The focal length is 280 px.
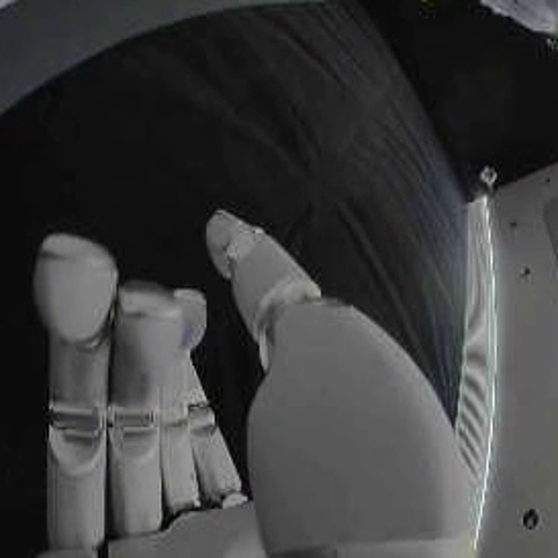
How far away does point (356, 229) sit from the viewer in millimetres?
976

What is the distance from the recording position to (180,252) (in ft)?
1.88

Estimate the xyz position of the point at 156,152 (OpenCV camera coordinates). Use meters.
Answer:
(-0.281, -0.252, 0.599)

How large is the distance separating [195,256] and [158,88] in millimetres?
402

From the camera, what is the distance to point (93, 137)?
1.656ft

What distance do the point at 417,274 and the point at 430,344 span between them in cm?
25.7

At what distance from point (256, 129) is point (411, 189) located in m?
0.99

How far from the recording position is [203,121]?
704mm

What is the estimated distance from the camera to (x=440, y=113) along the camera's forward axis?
211.3cm

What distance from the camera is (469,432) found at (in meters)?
1.10

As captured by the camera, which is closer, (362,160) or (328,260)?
(328,260)

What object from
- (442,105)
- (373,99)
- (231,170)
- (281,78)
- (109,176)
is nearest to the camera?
(109,176)

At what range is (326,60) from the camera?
1245 millimetres

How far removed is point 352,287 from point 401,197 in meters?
0.66

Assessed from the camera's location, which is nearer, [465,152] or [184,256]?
[184,256]

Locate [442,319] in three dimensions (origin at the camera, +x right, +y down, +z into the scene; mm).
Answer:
(837, 135, 1276)

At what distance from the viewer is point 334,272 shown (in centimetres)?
84.2

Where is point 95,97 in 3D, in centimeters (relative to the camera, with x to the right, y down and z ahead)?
(-41.1, -36.5, 51.7)

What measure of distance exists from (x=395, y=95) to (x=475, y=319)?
4.272ft

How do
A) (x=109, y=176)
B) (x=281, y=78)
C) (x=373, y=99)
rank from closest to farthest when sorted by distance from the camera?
(x=109, y=176) → (x=281, y=78) → (x=373, y=99)

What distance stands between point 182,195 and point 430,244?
129.0 cm

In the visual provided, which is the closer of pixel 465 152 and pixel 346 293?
pixel 346 293

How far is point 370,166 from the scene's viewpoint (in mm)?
1179
